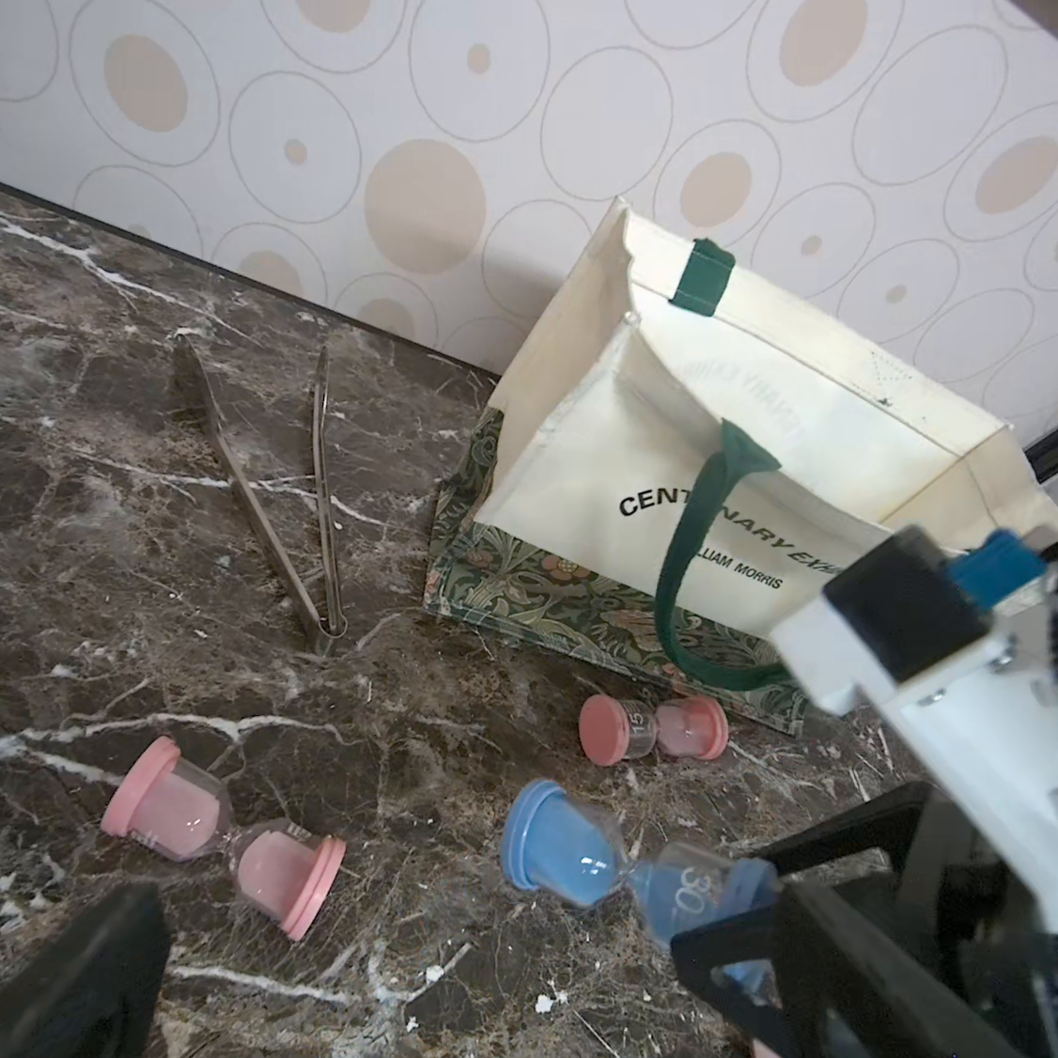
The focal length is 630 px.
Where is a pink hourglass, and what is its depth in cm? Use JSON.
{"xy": [169, 808], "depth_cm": 28.6}
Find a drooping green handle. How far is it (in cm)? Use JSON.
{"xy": [739, 459], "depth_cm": 28.8}
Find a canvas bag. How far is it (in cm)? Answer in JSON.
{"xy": [683, 393], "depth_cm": 28.5}
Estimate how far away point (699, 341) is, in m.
0.430
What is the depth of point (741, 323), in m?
0.431
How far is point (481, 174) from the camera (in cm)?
52.8
